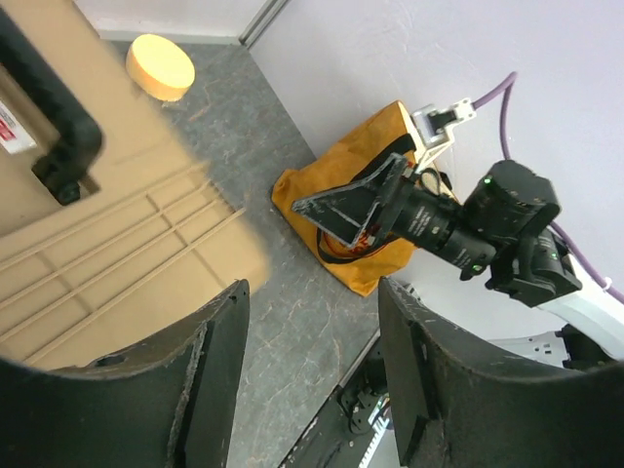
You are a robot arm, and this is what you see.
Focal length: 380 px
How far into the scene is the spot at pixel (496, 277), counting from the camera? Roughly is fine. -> About 16 inches.
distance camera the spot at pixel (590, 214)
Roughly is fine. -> About 28 inches.
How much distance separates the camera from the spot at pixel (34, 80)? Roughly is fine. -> About 11 inches.
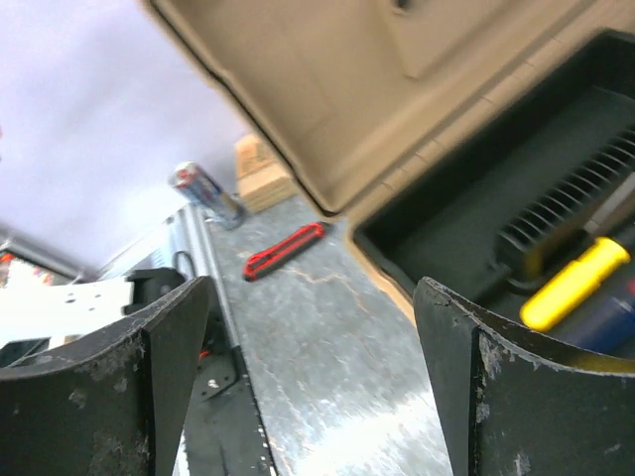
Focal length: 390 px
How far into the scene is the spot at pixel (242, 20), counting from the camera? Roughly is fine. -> About 10 inches.
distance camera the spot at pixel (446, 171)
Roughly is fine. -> About 13 inches.
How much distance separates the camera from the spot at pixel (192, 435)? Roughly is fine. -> About 20 inches.
